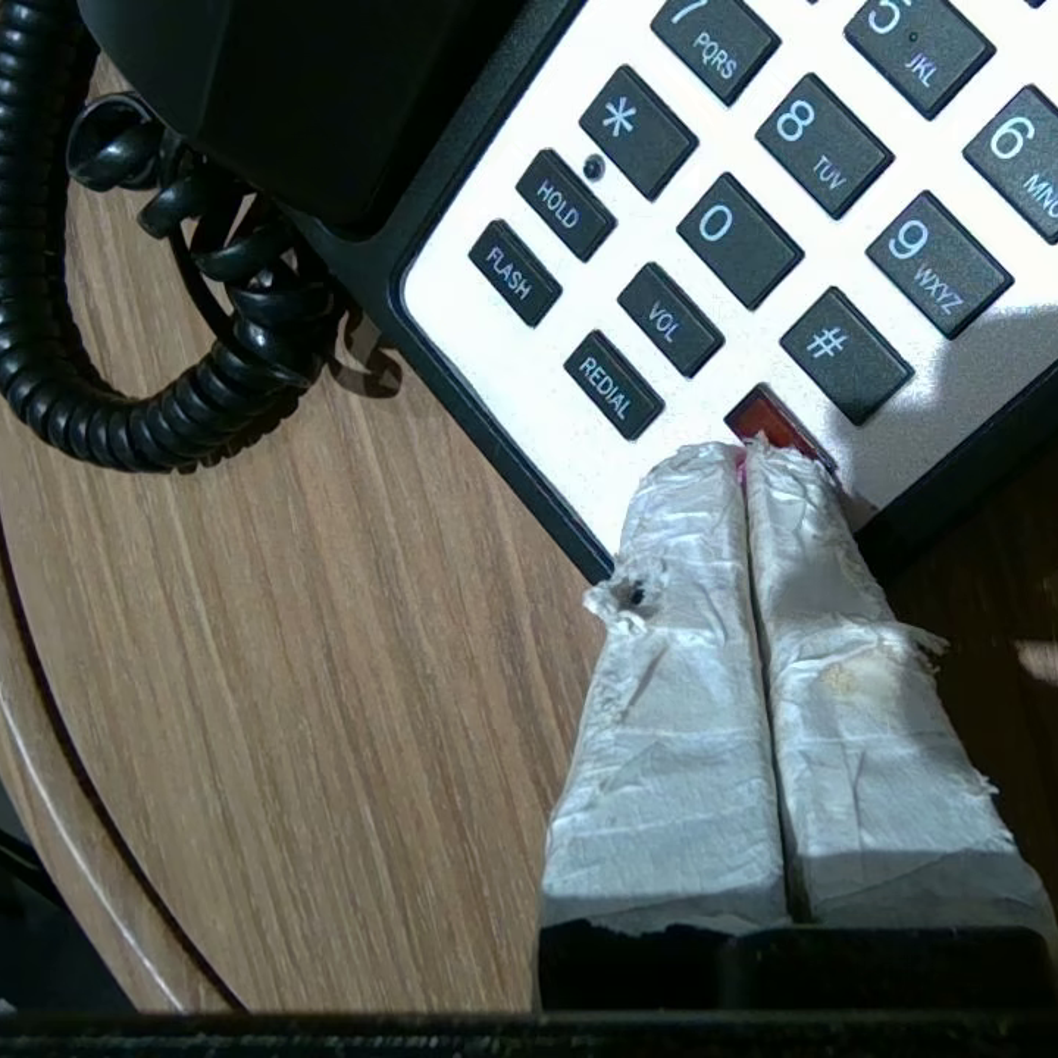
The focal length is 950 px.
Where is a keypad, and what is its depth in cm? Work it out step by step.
Pixel: (811, 134)
Opposite edges: (781, 103), (864, 189)
Span in pixels = sqrt((864 - 781)^2 + (189 - 103)^2) = 120 px
Actual span ≈ 1.5 cm
Distance = focal length * actual span / span in pixels = 950 * 1.5 / 120 = 11.9 cm
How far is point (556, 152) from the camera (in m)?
0.135
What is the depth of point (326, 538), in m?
0.196
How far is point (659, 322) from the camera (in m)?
0.133
